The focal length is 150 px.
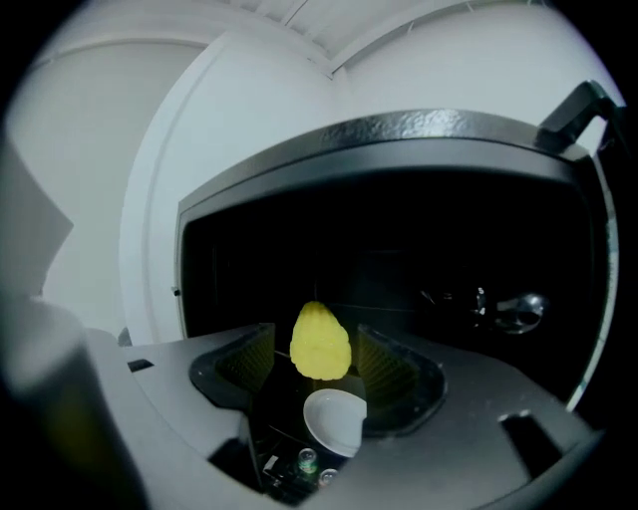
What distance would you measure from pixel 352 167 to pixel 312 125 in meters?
1.03

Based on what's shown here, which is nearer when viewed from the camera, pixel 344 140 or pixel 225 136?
pixel 344 140

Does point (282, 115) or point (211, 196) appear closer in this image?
point (211, 196)

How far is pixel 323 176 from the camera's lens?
0.226ft

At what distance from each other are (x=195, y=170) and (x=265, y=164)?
602mm

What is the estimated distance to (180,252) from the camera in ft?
0.44

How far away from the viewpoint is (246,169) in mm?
92

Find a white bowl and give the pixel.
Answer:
[338,419]

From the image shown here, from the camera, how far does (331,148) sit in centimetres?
6.6

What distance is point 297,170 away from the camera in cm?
7.4

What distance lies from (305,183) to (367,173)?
0.03 meters

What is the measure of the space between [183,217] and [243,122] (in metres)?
0.71

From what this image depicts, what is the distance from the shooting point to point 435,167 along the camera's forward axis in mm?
49

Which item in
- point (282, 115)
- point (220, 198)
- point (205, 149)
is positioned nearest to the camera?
point (220, 198)

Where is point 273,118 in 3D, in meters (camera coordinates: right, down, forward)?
(-0.239, -0.697, 0.609)

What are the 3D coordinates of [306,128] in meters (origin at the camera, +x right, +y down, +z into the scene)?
(-0.077, -0.723, 0.736)

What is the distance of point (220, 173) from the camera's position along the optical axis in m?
0.11

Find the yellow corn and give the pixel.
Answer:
(319, 342)

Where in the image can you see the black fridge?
(399,250)

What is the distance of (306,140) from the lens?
0.236 ft
